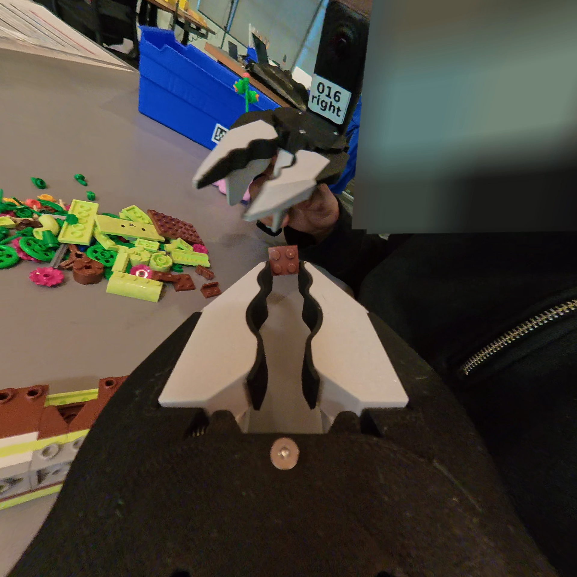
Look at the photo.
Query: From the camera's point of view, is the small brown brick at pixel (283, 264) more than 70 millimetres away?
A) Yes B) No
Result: A) Yes
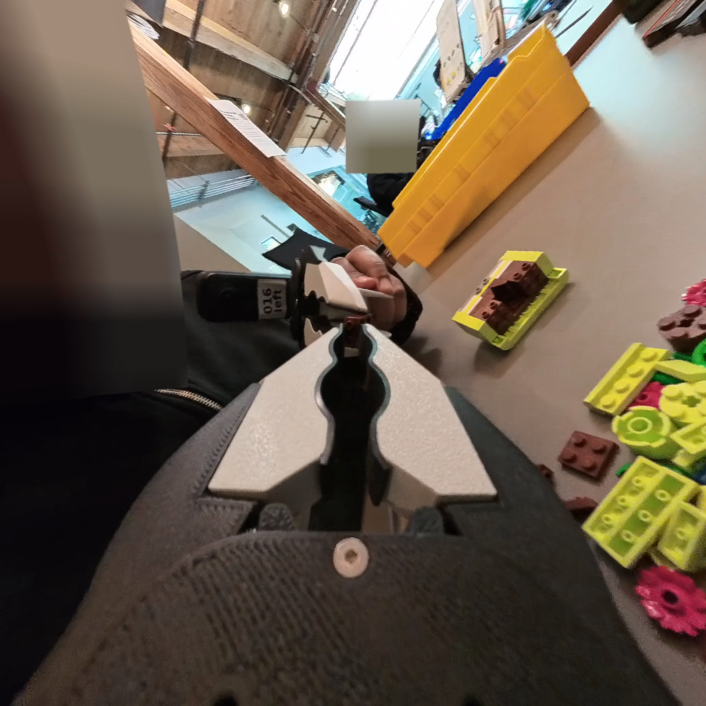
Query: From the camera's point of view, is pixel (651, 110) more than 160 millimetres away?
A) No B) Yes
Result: B) Yes
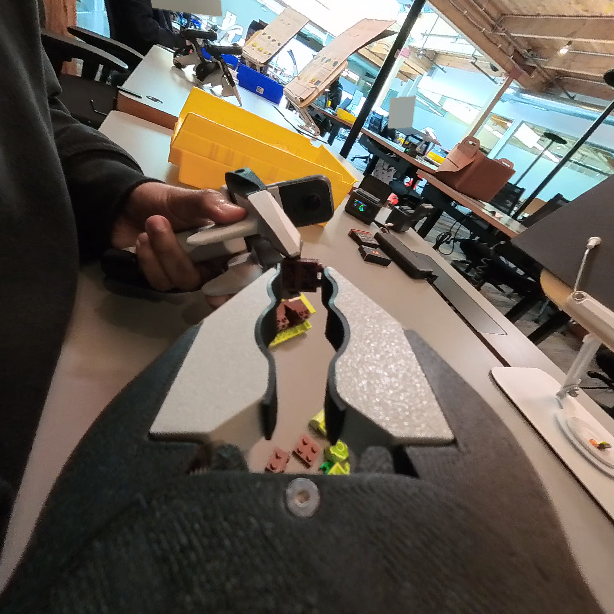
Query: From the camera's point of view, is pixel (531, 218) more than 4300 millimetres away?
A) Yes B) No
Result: B) No
